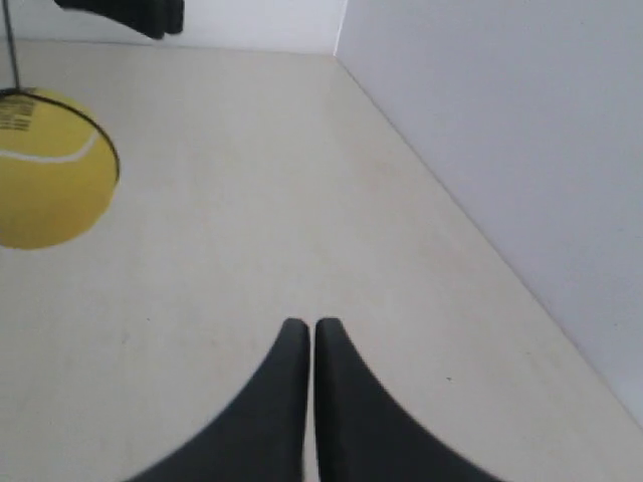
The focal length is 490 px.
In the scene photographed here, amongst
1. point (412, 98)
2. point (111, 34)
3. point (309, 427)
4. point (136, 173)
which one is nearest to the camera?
point (309, 427)

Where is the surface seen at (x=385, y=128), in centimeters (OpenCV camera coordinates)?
(9.8, -13.9, 74.5)

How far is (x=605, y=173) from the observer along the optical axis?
1.382 feet

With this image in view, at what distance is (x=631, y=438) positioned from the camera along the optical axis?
39.5cm

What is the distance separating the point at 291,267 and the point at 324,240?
0.182ft

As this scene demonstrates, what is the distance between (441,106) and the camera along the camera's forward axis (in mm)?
635

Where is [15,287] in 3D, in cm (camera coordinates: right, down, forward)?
(-24.1, 5.4, 39.5)

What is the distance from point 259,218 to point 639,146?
34.3cm

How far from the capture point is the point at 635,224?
397 millimetres

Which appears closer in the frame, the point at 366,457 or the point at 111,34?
the point at 366,457

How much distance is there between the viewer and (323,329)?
109mm

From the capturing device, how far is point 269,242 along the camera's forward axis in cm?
49.2

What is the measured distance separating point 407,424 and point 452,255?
1.555 ft

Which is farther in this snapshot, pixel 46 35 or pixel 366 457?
pixel 46 35

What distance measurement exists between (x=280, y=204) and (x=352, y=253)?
10.1 cm

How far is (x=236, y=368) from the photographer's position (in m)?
0.374

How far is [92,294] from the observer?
40.3cm

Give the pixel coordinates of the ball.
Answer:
(45, 171)
